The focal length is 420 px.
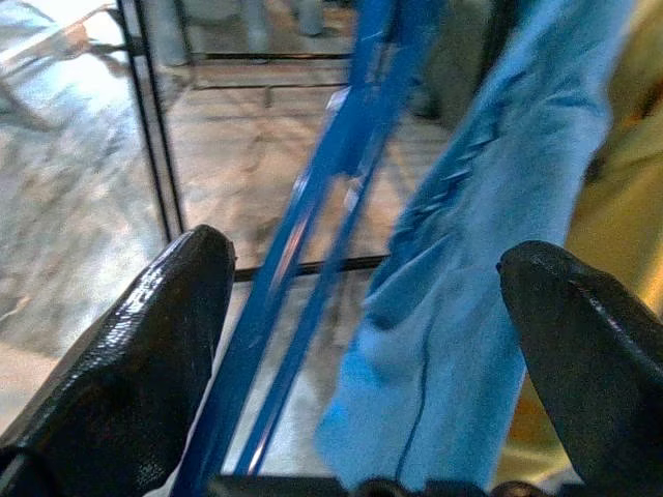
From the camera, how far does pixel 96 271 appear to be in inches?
34.56

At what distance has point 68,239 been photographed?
0.91 m

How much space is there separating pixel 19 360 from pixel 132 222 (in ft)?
1.12

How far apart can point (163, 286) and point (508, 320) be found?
0.09m

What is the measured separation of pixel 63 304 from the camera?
0.83m

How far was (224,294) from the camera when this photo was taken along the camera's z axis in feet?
0.29

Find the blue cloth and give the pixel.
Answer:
[465, 259]

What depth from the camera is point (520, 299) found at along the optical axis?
95mm

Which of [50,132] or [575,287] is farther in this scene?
[50,132]

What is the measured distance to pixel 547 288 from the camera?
84 mm

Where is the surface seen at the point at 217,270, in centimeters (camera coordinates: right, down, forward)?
(-2.3, 0.5, 8.7)

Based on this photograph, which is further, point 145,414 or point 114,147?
point 114,147

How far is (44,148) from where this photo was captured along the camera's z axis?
1.04 m

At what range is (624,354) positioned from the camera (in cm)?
6.4

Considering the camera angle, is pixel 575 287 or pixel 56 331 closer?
pixel 575 287

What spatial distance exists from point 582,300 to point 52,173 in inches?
46.47

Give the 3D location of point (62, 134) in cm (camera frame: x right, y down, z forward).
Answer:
(-68.2, -28.4, 107.0)

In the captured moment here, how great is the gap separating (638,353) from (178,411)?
0.236 feet
